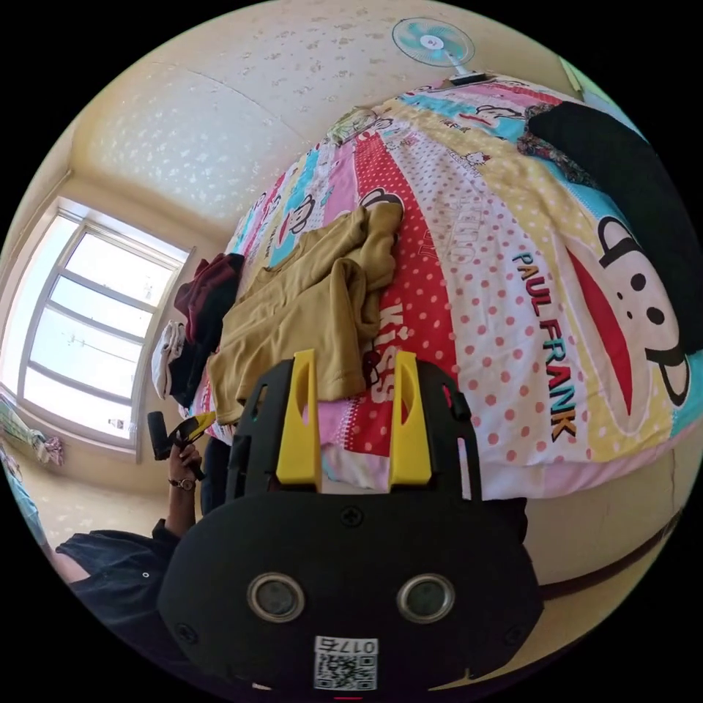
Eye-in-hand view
Operator: which is deeper the surface at x=353, y=326 or the surface at x=310, y=221
Robot: I think the surface at x=310, y=221.
Operator: which is deeper the surface at x=529, y=397 or the surface at x=265, y=222
Robot: I think the surface at x=265, y=222.
Operator: which is deeper the surface at x=468, y=228 or the surface at x=249, y=304
Robot: I think the surface at x=249, y=304.
Operator: Find the distance between the surface at x=283, y=409 and the camera. Use cm. No need to be exact.
Robot: Approximately 8 centimeters.
Operator: In the actual world, the surface at x=283, y=409 is how far from the surface at x=265, y=222 in cm? No need to be exact.
Robot: Straight line: 91 centimeters.
